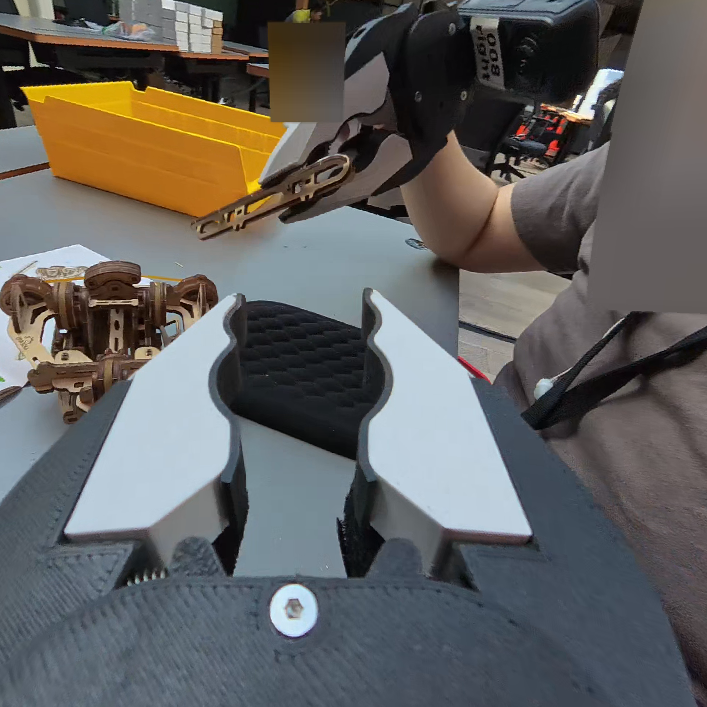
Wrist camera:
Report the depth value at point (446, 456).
~3.1 inches
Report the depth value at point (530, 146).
~160.6 inches
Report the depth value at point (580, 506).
~2.9 inches
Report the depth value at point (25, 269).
~12.2 inches
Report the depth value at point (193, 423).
~3.1 inches
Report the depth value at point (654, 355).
~10.4 inches
